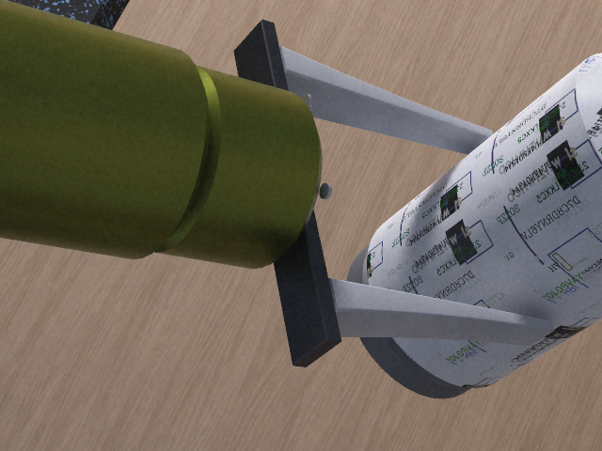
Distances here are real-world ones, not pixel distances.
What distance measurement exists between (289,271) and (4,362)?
1.24 meters

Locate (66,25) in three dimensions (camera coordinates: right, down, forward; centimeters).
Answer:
(-6.3, -5.4, 31.9)

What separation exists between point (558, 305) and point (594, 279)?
0.061 ft

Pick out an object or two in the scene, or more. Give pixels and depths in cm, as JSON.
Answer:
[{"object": "jar", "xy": [500, 241], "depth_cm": 41.0}]

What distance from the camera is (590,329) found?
147.9 centimetres

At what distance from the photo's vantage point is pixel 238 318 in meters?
1.52

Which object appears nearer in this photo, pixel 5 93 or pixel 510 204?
pixel 5 93

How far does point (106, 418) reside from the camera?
58.67 inches

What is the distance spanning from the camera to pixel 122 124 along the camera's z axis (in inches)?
12.38

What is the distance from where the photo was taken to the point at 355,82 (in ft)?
1.38

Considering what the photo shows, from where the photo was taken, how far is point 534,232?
401mm

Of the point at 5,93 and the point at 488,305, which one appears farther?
the point at 488,305

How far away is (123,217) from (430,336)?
12.4 cm

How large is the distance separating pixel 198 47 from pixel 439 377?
1.28m

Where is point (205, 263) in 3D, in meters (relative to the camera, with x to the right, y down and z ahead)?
(-0.126, 0.050, 1.558)

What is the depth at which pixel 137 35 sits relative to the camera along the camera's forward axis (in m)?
1.70

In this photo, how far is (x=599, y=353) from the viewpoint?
146.6 cm

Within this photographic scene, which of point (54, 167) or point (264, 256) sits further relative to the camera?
point (264, 256)
